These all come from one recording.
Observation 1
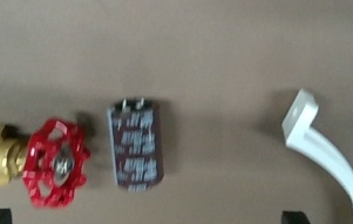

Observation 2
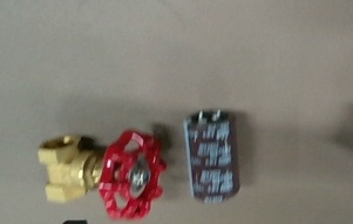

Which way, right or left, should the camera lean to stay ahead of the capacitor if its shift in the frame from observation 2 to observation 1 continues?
left
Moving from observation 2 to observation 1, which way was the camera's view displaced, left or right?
right
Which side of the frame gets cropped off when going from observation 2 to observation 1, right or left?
left
